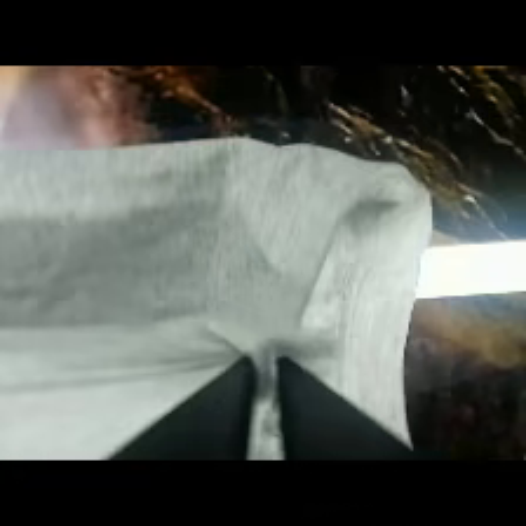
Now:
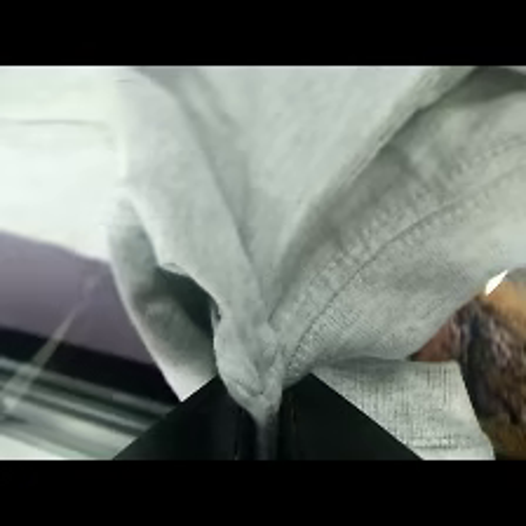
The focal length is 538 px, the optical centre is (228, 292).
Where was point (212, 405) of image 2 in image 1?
on the gripper
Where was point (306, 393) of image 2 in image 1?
on the gripper
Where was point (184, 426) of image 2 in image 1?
on the gripper
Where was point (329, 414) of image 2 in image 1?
on the gripper
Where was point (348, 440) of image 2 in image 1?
on the gripper
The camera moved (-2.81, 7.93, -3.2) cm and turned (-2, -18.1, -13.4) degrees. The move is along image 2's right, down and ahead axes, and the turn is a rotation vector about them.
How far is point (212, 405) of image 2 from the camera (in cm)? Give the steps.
In image 1: it moves with the camera, so can't triangulate
Depth ≈ 12.5 cm
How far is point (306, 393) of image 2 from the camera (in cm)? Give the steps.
In image 1: it moves with the camera, so can't triangulate
Depth ≈ 13.2 cm
